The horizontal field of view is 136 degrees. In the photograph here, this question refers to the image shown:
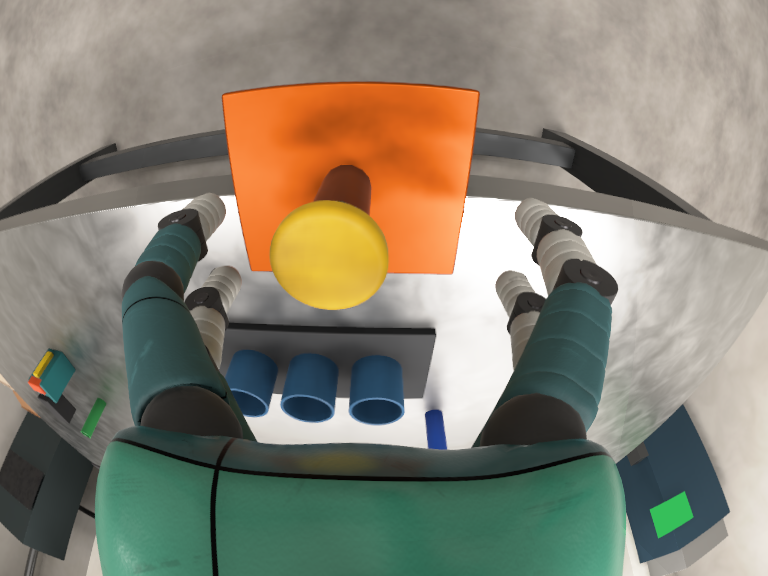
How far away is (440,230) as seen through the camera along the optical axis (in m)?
0.194

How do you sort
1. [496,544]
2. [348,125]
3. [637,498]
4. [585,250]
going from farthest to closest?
1. [637,498]
2. [348,125]
3. [585,250]
4. [496,544]

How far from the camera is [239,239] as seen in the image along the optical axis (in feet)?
0.719

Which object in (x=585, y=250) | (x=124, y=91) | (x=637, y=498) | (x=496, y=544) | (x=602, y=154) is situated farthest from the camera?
(x=637, y=498)

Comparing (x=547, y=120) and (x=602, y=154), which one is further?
(x=547, y=120)

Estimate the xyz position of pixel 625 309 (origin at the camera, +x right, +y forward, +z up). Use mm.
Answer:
(250, 269, -22)

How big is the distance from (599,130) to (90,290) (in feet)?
4.468

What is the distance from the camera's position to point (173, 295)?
6.5cm

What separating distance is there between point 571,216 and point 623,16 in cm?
115.4

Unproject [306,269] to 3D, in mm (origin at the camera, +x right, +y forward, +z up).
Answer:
(-28, 112, 7)

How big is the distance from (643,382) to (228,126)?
0.578m

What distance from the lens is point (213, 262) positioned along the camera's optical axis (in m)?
0.231

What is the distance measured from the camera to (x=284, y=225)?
10.3cm

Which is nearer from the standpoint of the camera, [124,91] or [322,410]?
[322,410]

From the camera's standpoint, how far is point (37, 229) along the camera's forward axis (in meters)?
0.195

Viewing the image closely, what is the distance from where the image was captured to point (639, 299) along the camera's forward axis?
261 millimetres

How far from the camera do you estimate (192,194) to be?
0.202 meters

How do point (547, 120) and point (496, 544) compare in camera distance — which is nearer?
point (496, 544)

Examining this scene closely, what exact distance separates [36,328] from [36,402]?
1.843 ft

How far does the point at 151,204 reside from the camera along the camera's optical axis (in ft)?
0.645

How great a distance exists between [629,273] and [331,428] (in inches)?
15.23

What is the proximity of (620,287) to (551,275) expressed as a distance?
242 mm

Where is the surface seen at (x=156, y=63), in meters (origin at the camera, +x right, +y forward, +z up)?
(-0.757, 0.697, 0.747)
